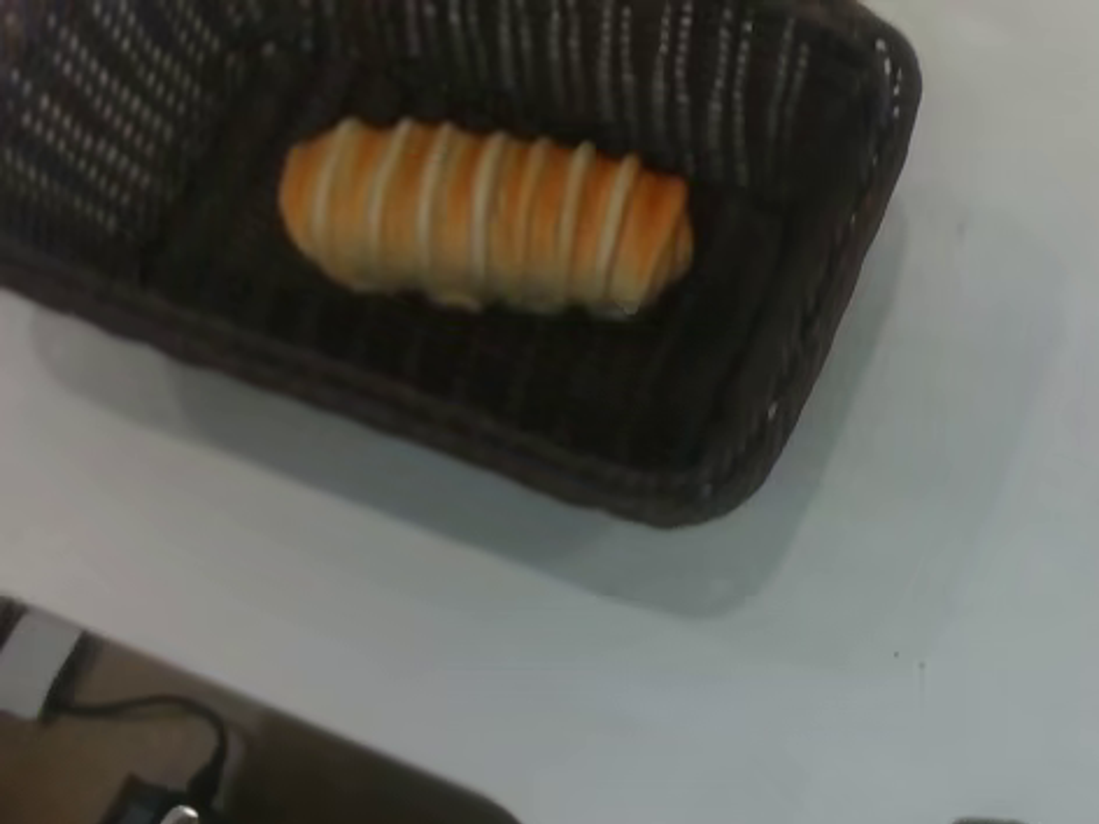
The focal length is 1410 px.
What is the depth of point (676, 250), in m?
0.513
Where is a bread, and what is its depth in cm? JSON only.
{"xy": [485, 215], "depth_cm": 49.4}
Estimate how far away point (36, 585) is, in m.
0.518
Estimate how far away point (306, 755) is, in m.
1.426
